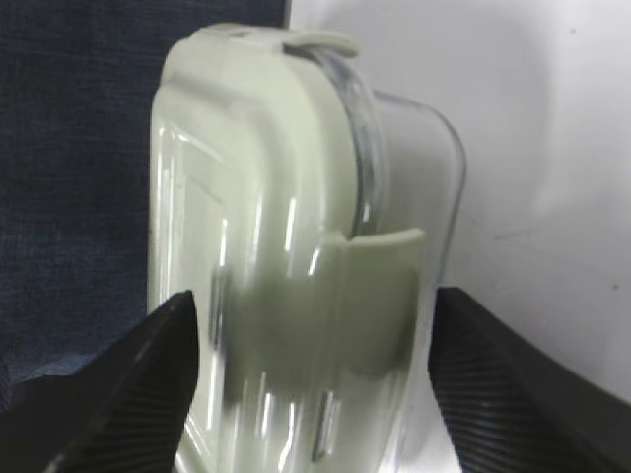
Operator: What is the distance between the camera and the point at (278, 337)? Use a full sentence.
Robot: Along the camera's viewing axis, the point at (278, 337) is 10.4 cm out.
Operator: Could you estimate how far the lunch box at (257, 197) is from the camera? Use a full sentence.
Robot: From the lens, the lunch box at (257, 197) is about 10.1 cm away.
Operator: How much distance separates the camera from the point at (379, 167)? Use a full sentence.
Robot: The point at (379, 167) has a depth from the camera of 9.9 cm.
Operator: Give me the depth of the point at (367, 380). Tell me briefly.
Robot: The depth of the point at (367, 380) is 10.9 cm.
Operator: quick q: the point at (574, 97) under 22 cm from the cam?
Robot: Yes.
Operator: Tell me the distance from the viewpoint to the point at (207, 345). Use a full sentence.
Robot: The camera is separated from the point at (207, 345) by 13.0 cm.
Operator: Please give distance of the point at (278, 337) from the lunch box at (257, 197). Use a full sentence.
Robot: A straight line from the point at (278, 337) to the lunch box at (257, 197) would be 3.0 cm long.
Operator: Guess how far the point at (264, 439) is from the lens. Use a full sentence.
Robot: Looking through the camera, the point at (264, 439) is about 11.4 cm away.
